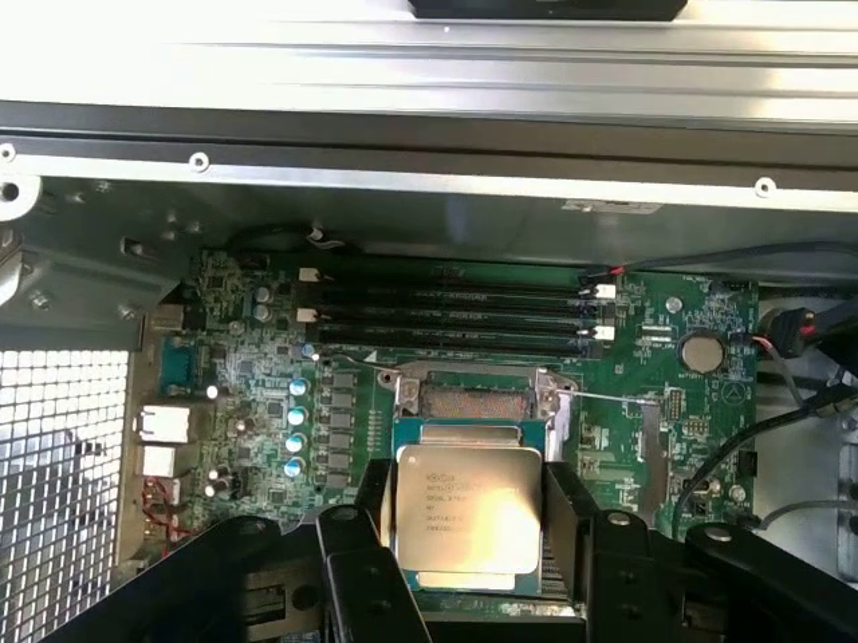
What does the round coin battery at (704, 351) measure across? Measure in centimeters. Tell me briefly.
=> The real width of the round coin battery at (704, 351) is roughly 2.4 cm.
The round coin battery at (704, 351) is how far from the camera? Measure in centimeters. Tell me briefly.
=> Along the camera's viewing axis, the round coin battery at (704, 351) is 27.2 cm out.
